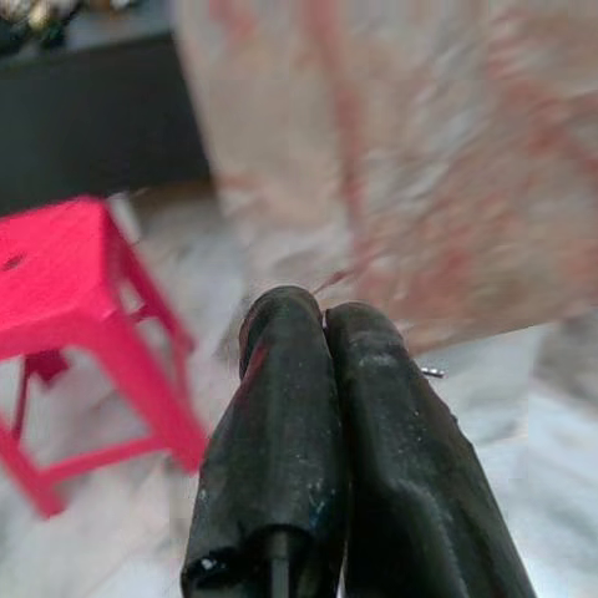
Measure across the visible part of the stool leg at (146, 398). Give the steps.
Real span ≈ 6.3 cm
Endpoints: (134, 408), (168, 382)
Apparent span = √((168 - 134)² + (408 - 382)²) = 43 px
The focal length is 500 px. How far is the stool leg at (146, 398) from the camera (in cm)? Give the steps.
Distance from the camera = focal length × real span / apparent span = 500 × 6.3 / 43 = 73.3 cm
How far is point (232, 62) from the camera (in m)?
0.44
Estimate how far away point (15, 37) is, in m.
1.01
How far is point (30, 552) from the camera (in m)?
0.86
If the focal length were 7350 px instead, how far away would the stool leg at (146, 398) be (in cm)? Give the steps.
Distance from the camera = focal length × real span / apparent span = 7350 × 6.3 / 43 = 1076.9 cm
